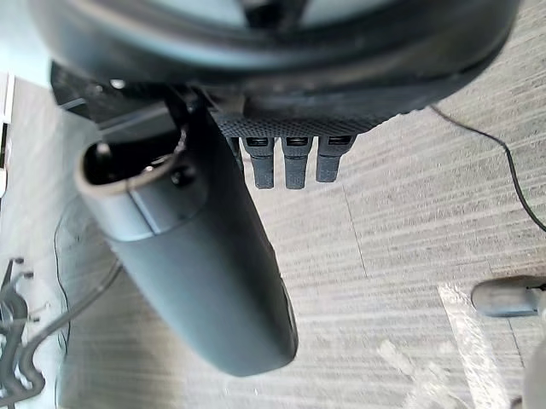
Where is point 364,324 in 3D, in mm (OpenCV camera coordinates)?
(213, 281, 617)

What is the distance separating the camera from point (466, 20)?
0.043 meters

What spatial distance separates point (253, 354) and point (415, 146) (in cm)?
63.8

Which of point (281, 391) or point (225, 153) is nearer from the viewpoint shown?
point (225, 153)

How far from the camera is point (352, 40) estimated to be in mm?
42

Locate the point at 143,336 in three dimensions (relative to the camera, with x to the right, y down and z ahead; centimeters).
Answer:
(-57.0, 55.8, 111.7)

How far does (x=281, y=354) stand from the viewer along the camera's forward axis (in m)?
0.074

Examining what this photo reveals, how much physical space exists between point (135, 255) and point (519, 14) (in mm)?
795

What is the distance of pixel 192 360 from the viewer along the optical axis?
0.933 meters

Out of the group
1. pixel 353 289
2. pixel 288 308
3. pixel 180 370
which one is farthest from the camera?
pixel 180 370

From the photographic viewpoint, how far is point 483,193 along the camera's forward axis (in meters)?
0.509

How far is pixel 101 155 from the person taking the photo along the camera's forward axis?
0.171 ft

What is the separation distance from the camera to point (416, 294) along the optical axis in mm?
561

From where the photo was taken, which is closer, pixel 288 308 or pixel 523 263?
pixel 288 308

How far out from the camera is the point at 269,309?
0.066 meters

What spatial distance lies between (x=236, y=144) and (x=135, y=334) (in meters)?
1.341

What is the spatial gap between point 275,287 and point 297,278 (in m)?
0.684

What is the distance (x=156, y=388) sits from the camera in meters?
1.032

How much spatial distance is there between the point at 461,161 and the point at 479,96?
0.136 m

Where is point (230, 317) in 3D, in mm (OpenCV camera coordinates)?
(-10, 25, 60)

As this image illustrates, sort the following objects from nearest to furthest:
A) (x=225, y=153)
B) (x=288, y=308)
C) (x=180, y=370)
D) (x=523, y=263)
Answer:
(x=225, y=153) → (x=288, y=308) → (x=523, y=263) → (x=180, y=370)

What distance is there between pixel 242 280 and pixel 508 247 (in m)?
0.619

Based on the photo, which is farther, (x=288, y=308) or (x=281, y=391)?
(x=281, y=391)
